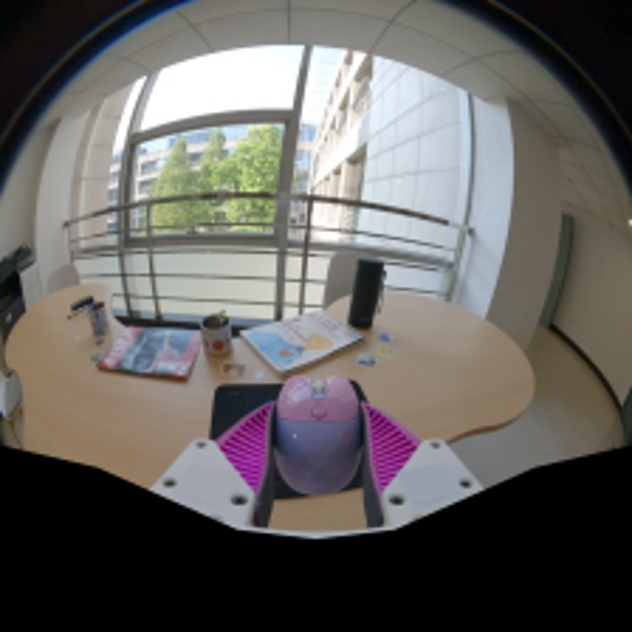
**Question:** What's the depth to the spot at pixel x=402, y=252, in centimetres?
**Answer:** 195.1 centimetres or so.

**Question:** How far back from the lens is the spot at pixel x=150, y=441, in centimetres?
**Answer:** Its depth is about 30.6 centimetres.

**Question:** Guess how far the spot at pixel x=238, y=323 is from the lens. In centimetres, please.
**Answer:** Depth: 199.0 centimetres.

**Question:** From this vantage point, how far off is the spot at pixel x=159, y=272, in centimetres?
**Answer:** 178.4 centimetres from the camera.

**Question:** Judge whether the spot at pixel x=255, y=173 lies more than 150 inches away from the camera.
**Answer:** nope

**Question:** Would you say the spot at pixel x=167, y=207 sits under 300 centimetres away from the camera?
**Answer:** yep

